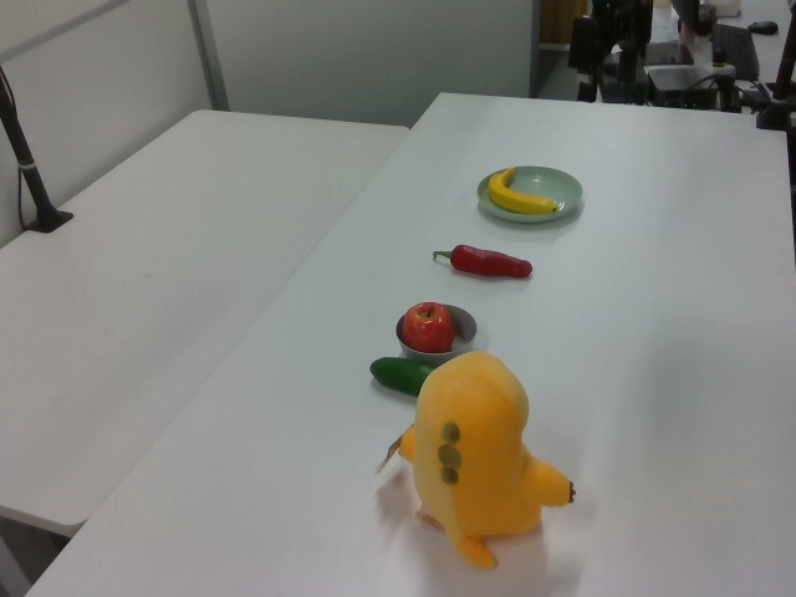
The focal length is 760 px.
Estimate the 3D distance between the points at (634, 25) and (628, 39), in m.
0.03
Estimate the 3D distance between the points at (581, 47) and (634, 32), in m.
0.10
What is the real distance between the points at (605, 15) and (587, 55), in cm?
5.1
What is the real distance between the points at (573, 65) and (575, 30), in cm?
3.9
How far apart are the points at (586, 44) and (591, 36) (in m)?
0.01
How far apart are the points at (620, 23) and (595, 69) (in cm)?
5.9
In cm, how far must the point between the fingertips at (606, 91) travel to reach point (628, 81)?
4.4
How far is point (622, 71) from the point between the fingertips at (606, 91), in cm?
4.6
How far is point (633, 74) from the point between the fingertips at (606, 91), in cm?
4.8
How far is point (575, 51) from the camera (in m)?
0.90
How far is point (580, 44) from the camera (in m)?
0.89
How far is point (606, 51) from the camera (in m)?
0.90
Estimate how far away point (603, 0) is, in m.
0.88
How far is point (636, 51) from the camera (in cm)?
96.3
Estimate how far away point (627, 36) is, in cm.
93.4
